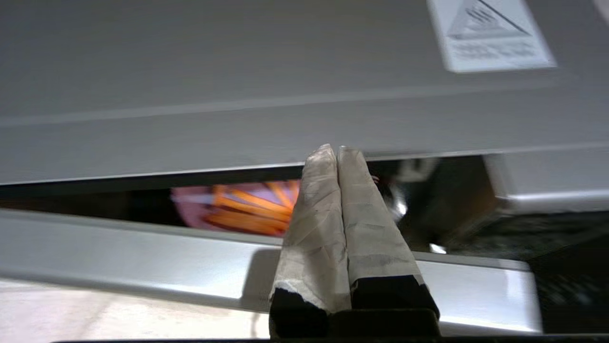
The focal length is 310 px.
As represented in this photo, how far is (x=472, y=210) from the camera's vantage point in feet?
0.586

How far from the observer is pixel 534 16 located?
20.1 centimetres

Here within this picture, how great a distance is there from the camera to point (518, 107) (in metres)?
0.175

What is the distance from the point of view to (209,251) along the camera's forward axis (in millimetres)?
151

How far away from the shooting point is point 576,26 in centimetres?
19.7

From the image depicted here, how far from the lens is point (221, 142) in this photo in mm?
175

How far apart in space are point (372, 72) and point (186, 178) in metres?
0.128

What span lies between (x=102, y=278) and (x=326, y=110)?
143 millimetres

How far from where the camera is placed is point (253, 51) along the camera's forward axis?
0.678 ft

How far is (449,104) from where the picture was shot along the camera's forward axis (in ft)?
0.584

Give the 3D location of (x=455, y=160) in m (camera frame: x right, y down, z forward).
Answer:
(0.081, -0.007, 0.166)

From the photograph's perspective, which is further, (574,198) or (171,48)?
(171,48)

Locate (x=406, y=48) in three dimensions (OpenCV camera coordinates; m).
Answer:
(0.066, -0.081, 0.200)

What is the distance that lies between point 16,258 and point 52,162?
52mm

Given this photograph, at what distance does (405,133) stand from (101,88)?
0.191 m

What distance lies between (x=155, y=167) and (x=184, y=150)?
1.8 cm

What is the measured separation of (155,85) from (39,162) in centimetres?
7.8

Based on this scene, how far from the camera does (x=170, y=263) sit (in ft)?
0.481

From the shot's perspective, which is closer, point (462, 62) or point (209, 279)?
point (209, 279)

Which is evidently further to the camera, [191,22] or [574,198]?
[191,22]

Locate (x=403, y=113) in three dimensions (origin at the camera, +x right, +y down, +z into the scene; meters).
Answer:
(0.057, -0.035, 0.177)
